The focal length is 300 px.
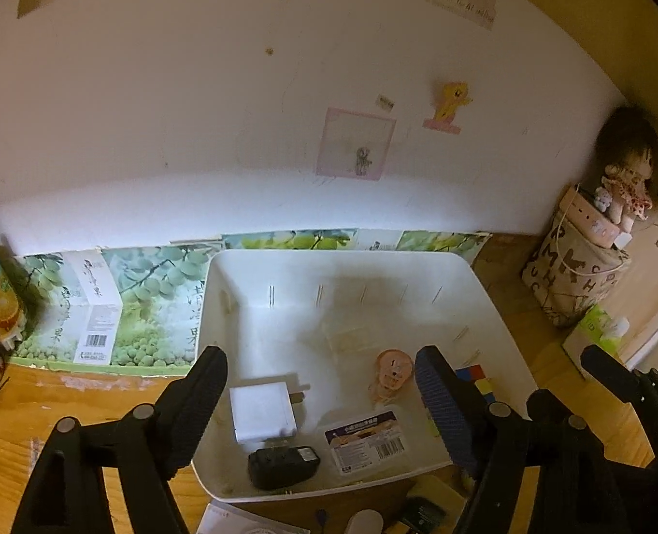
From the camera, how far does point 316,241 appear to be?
0.337 m

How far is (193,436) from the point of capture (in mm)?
73

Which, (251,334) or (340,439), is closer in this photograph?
(340,439)

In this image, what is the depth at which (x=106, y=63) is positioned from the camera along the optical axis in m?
0.149

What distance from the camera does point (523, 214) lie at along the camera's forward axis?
0.392 meters

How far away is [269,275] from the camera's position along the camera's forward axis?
0.329 metres

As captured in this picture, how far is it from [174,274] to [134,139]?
6.50 inches

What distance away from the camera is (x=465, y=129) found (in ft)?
0.915

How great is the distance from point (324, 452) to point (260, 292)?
0.642ft

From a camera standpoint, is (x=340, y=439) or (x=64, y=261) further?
(x=64, y=261)

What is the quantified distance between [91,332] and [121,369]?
0.077m

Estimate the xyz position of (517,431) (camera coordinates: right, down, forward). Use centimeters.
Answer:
(5.2, 4.5, 6.0)

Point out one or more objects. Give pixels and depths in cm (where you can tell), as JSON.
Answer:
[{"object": "labelled flat packet", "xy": [368, 441], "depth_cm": 22.4}, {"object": "white charger cube", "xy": [261, 412], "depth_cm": 23.2}, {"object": "wooden desk", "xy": [76, 407]}, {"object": "white plastic bin", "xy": [446, 311], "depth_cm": 38.4}, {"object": "black power adapter", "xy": [283, 466], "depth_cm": 20.4}]

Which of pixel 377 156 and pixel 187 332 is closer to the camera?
pixel 377 156

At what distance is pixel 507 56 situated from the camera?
219 millimetres

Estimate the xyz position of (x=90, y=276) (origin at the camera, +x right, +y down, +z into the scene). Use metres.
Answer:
(-0.294, 0.011, 0.280)

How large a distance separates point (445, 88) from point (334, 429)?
331 millimetres

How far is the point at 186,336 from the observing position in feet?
1.017
